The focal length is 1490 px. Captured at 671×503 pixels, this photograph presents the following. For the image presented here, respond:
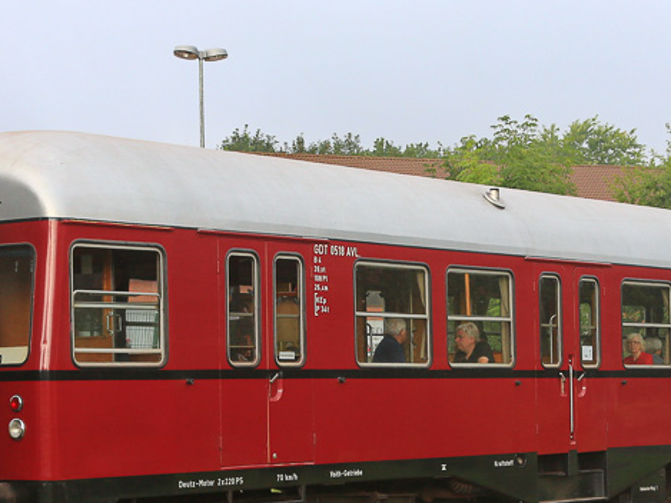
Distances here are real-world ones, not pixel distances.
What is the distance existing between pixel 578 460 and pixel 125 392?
18.4 ft

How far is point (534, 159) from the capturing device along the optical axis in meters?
33.1

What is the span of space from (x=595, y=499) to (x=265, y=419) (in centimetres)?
451

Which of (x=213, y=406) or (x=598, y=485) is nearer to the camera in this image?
(x=213, y=406)

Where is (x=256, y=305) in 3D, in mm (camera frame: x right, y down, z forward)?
(-614, 423, 11729)

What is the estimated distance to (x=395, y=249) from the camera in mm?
12860

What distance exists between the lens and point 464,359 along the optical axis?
13.5 meters

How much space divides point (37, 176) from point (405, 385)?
380cm

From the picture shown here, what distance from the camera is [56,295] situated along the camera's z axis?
10.5 m

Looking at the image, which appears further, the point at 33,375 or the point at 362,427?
the point at 362,427

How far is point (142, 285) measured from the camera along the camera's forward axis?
11.1 meters

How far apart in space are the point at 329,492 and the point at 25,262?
3.37 metres

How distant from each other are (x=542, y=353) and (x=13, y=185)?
18.4 ft

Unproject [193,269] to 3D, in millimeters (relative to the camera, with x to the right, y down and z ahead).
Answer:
(-1062, 139, 11307)

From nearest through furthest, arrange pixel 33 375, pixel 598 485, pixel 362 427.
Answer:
pixel 33 375
pixel 362 427
pixel 598 485

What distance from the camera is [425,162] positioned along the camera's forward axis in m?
44.4

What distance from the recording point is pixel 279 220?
1200cm

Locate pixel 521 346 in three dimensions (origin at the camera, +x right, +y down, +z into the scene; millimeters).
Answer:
(1758, 897, 13964)

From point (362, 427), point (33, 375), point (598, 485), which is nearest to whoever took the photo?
point (33, 375)

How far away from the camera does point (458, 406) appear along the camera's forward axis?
1332cm

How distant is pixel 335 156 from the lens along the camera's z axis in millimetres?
63044

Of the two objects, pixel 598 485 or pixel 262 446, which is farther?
pixel 598 485

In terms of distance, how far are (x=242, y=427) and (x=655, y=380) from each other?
5591 millimetres
